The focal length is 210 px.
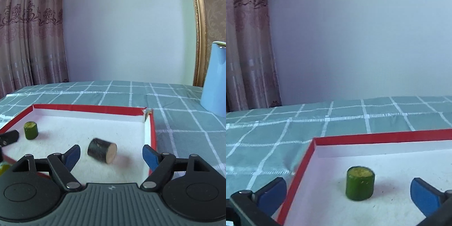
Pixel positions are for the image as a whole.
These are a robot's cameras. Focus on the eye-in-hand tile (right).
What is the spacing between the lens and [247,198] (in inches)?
3.47

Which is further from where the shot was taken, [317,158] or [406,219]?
[317,158]

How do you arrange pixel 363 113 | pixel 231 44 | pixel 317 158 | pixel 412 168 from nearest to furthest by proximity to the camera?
pixel 412 168
pixel 317 158
pixel 363 113
pixel 231 44

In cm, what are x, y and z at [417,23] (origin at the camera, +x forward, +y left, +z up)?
(97.1, -39.7, 47.0)

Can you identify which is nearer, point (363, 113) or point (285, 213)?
point (285, 213)

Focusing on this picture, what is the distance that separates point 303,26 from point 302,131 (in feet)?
2.99

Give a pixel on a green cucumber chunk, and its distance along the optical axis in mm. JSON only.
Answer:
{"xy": [359, 183], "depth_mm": 217}

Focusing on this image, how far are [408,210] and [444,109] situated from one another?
0.38m

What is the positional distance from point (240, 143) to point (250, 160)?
85 mm

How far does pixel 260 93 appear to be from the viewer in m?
1.19

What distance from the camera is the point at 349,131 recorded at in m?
0.41

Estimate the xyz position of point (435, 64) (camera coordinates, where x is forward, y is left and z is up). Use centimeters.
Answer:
(100.3, -49.8, 26.4)

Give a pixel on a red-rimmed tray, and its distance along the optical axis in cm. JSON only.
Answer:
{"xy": [383, 137], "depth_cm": 31.6}

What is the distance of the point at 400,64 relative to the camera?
1.06 meters

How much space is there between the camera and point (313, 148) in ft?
1.03

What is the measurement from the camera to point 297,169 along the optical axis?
23.9 cm

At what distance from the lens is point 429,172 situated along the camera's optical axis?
0.839ft

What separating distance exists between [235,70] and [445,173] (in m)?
0.98

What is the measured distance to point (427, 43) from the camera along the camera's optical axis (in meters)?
0.99
